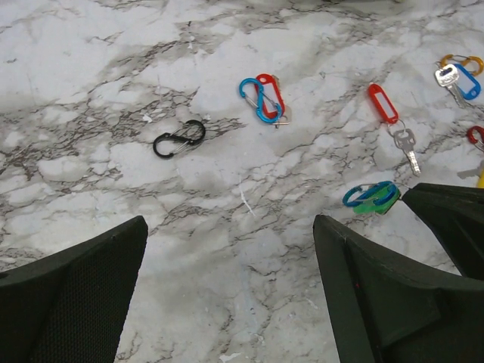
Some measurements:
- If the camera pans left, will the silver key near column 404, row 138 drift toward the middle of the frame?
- No
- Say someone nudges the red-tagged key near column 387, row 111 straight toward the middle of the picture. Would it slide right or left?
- Left
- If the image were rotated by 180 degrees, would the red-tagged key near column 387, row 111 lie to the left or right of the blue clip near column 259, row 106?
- Left
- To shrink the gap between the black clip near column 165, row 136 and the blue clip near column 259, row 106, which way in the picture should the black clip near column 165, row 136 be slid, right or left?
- Right
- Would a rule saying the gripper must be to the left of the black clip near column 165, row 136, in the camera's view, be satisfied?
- No
